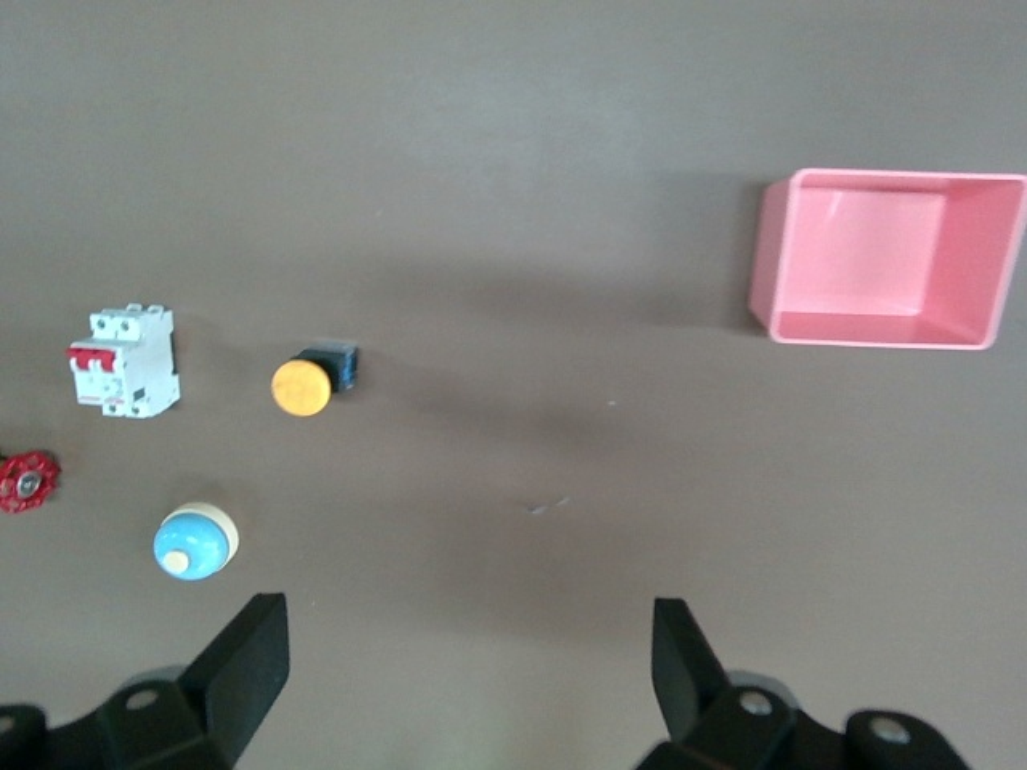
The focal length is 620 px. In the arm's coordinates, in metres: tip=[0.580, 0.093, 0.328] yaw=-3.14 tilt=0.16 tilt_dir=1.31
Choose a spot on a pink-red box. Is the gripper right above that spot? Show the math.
Pink-red box: pixel (875, 336)
Where the gripper would land: (516, 351)
Offset right in the picture ≈ 0.248 m
Offset up in the picture ≈ 0.021 m
Picture right, in the arm's axes = (cos(yaw), sin(yaw)) = (cos(-3.14), sin(-3.14)) = (-1.000, -0.002)
Picture up, in the arm's axes = (-sin(yaw), cos(yaw)) = (0.002, -1.000)
Move = offset right × picture right + offset up × picture up = 0.248 × (-1.000, -0.002) + 0.021 × (0.002, -1.000) = (-0.248, -0.021) m
Target = tip + move = (0.580, 0.093) + (-0.248, -0.021) = (0.332, 0.072) m
Length of the move = √((-0.248)² + (-0.021)²) = 0.249 m
Lined up (within 0.02 m)? 0.249 ≥ 0.02, so no
